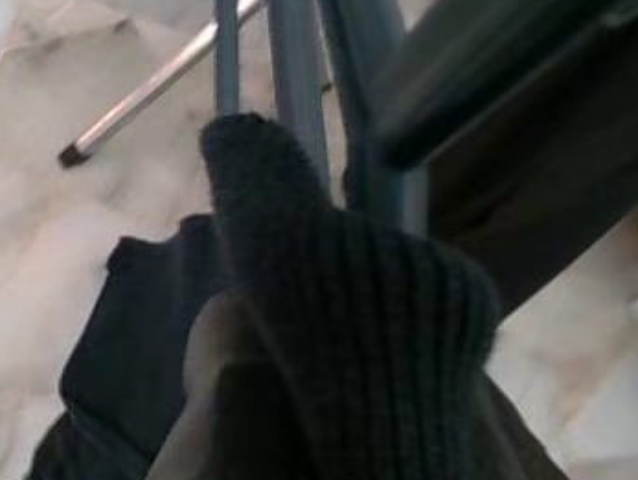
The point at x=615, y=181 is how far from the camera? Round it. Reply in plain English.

About 45 centimeters from the camera.

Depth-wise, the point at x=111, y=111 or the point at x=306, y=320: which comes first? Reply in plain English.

The point at x=306, y=320 is nearer the lens.

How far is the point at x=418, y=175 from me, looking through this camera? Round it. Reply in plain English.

The point at x=418, y=175 sits about 9 centimeters away.

